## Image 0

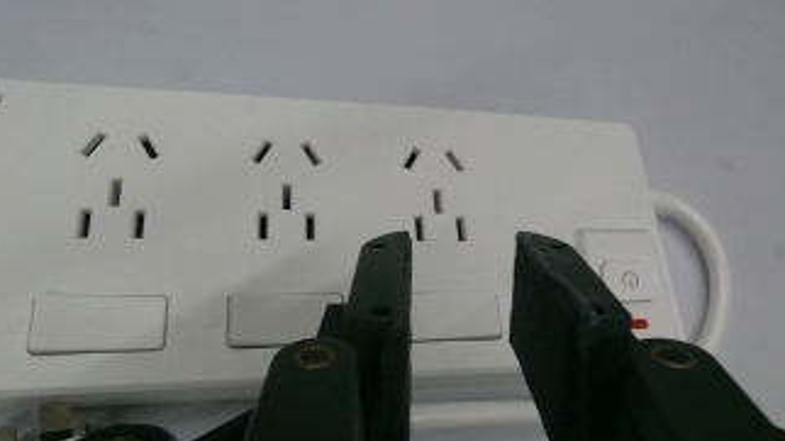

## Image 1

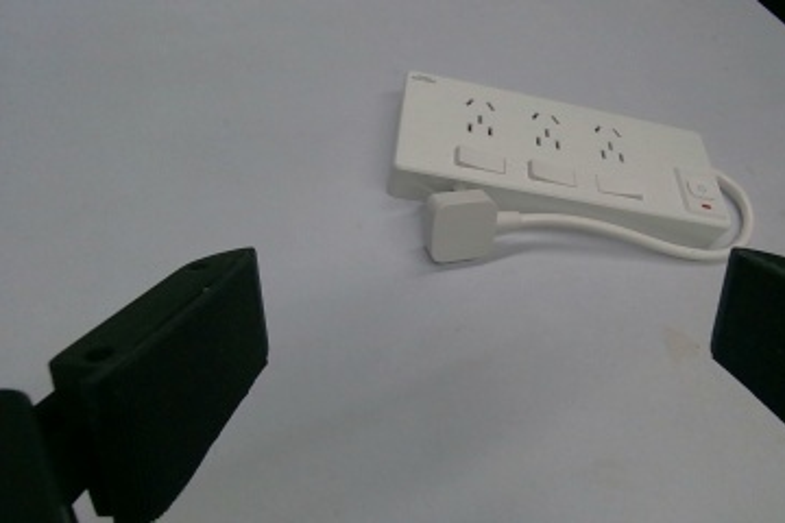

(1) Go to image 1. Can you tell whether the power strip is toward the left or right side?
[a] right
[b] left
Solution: [a]
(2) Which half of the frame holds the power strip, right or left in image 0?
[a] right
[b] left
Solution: [b]
